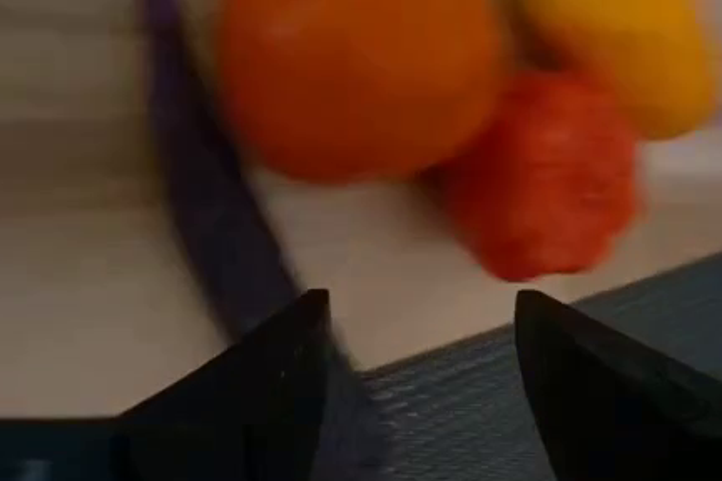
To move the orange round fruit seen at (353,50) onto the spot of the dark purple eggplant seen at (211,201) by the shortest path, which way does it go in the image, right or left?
left

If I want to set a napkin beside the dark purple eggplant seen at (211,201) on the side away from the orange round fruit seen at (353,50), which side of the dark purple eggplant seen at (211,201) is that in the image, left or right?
left

